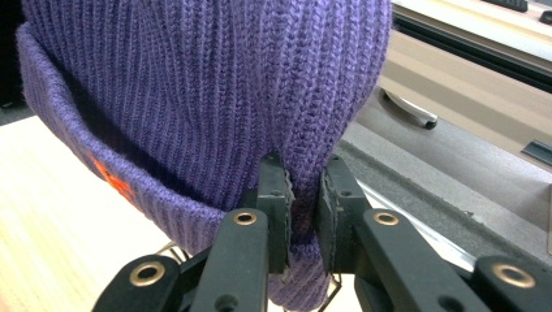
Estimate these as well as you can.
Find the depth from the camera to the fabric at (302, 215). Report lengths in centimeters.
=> approximately 10.0 centimeters
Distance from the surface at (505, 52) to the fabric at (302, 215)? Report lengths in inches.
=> approximately 48.6 inches
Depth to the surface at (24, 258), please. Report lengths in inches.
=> approximately 12.8 inches
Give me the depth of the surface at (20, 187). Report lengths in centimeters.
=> approximately 38.7 centimeters
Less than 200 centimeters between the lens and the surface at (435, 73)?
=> yep
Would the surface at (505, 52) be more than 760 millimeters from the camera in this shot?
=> yep
